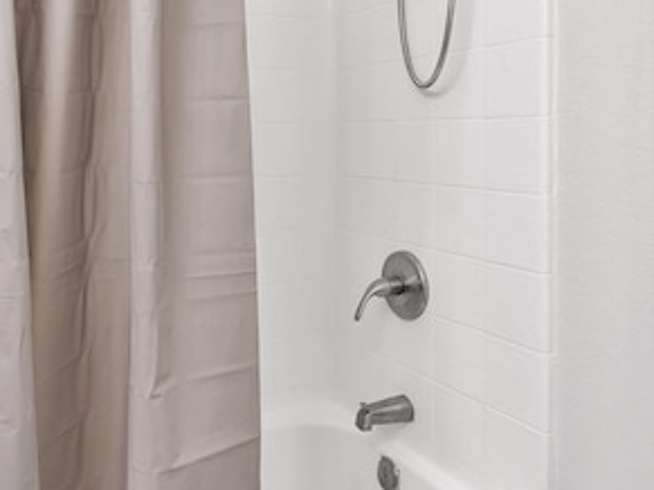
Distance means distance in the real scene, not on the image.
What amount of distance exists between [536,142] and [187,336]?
66 centimetres

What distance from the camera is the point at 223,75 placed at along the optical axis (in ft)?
3.21

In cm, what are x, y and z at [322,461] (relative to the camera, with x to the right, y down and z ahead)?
(-2, 53, 185)

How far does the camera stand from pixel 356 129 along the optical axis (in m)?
1.77

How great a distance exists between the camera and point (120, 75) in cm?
96

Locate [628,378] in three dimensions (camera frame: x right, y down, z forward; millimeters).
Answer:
(430, 190, 1157)

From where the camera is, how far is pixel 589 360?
1.21 m

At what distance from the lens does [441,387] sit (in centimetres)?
149

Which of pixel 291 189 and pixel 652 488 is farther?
pixel 291 189

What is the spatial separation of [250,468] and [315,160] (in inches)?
39.0

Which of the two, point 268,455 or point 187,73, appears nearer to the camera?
point 187,73

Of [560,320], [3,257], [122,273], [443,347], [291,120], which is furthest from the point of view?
[291,120]

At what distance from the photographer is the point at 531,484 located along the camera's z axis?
129cm

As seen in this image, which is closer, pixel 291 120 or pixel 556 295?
pixel 556 295

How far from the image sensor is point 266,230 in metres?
1.85

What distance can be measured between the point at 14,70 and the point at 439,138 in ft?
2.88

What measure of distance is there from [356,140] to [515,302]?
630 millimetres

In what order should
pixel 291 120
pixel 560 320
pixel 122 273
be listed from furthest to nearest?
pixel 291 120 > pixel 560 320 > pixel 122 273

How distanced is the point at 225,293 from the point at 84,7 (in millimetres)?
438

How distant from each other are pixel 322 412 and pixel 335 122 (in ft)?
2.41

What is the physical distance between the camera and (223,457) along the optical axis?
3.37 ft

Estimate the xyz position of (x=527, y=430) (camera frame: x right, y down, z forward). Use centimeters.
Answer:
(32, 30, 130)

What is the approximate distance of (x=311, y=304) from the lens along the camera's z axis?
1935 millimetres
